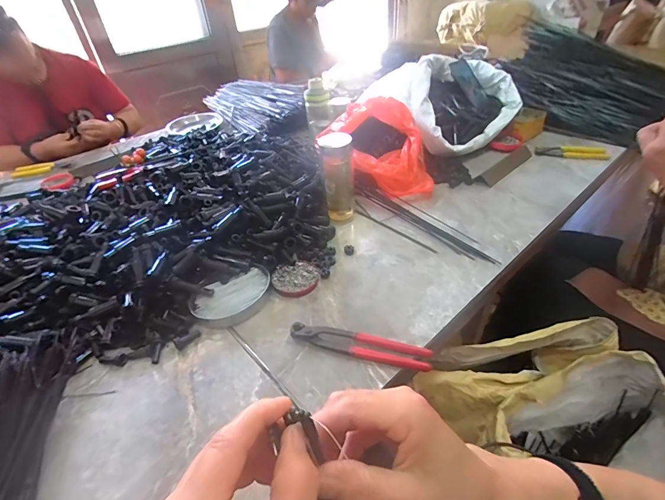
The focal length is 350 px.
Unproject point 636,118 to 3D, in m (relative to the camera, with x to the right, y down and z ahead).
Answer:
(0.767, -0.331, 0.896)

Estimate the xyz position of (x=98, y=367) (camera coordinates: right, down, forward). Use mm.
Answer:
(-338, 170, 512)

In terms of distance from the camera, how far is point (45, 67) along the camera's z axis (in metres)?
1.134

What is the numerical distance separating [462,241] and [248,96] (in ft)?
3.230

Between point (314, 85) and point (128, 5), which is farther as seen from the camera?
point (128, 5)

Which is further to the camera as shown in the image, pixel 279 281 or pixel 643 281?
pixel 643 281

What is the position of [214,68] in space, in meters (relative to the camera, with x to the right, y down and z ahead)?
(-0.660, -1.014, 1.985)

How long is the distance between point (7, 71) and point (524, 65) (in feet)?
5.062

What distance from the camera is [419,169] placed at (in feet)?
2.718

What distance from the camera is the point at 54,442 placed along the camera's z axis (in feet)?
1.393

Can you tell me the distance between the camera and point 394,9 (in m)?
2.424

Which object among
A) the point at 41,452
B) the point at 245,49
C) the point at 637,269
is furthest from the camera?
the point at 245,49

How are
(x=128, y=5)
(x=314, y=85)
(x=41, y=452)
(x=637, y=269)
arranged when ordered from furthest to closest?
(x=128, y=5), (x=314, y=85), (x=637, y=269), (x=41, y=452)

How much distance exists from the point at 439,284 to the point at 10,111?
4.552 feet

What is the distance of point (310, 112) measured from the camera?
100.2 centimetres

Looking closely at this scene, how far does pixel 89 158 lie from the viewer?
1.056 m

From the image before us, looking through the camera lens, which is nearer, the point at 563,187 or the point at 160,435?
the point at 160,435

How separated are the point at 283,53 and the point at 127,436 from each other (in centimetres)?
167.5

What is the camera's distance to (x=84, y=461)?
0.409 metres

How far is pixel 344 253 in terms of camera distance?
670mm

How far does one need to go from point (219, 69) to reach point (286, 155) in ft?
4.856

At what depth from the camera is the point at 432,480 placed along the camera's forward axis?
0.701 ft

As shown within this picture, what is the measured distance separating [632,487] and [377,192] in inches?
24.00
